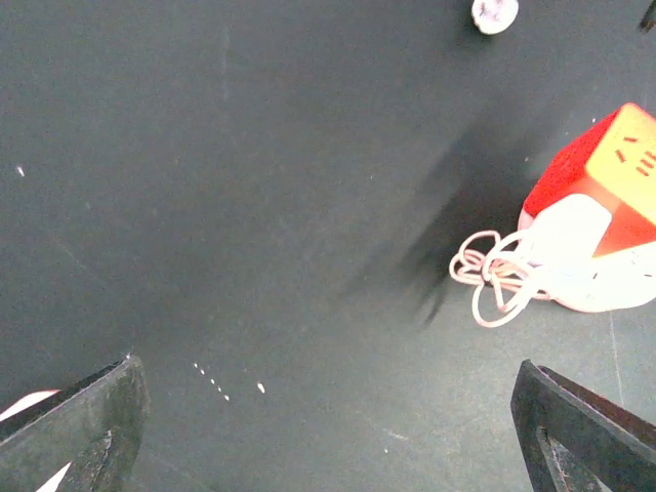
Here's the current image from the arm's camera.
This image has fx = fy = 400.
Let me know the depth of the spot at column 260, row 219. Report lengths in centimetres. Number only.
27.0

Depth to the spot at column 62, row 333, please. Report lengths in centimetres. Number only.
23.5

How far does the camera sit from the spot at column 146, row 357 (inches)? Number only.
9.4

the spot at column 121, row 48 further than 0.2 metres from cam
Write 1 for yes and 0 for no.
1

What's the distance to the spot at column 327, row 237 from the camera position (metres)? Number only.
0.273

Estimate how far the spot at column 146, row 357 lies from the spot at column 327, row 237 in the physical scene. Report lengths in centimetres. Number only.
13.5

